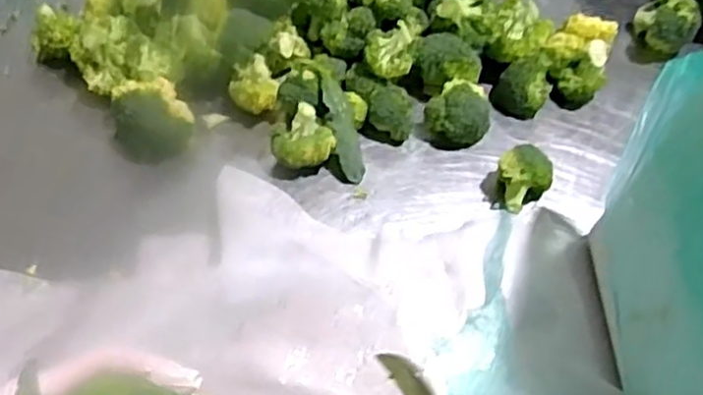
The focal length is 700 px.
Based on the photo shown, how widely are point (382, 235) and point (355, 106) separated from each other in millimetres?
124

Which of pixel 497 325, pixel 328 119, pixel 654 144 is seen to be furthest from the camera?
pixel 328 119

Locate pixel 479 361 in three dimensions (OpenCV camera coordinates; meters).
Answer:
(0.102, 0.133, 0.566)

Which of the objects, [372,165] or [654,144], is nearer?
[654,144]

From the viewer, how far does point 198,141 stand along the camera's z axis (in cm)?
64.2

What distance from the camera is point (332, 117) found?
2.096ft

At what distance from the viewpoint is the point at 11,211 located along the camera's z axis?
0.594m

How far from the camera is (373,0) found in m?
0.676

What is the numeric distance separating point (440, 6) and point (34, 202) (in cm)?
41.4

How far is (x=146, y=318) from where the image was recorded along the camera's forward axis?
0.525 m

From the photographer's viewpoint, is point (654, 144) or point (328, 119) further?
point (328, 119)

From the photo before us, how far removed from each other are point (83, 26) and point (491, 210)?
0.406 m

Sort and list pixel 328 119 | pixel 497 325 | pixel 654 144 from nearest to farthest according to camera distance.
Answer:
1. pixel 654 144
2. pixel 497 325
3. pixel 328 119

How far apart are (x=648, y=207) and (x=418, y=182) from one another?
0.207 meters

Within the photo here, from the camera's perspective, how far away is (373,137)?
673mm

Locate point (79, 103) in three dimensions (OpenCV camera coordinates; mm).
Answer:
(-262, -89, 663)

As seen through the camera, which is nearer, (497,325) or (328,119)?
(497,325)

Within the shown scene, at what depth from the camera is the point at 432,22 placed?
2.331 feet

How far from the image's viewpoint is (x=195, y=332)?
1.704 feet

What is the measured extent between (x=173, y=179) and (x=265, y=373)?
201mm

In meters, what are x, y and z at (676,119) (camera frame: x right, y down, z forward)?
(0.217, -0.050, 0.501)

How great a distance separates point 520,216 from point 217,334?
293mm

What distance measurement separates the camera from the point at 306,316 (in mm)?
550
